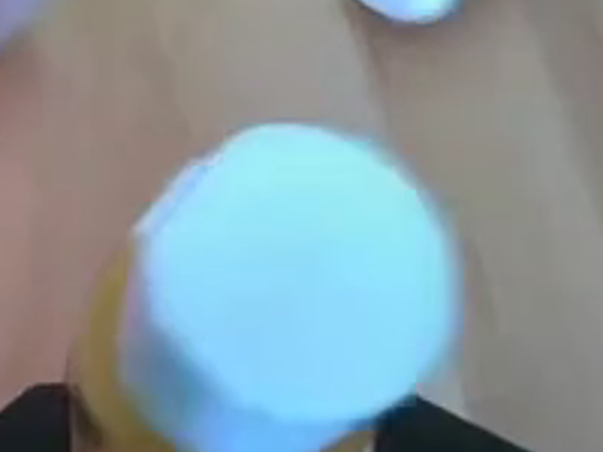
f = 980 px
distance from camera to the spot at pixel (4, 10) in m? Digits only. 0.178
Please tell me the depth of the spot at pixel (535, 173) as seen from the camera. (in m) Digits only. 0.220
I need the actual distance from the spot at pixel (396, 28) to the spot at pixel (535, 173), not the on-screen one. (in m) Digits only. 0.044
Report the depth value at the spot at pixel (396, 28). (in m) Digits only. 0.225
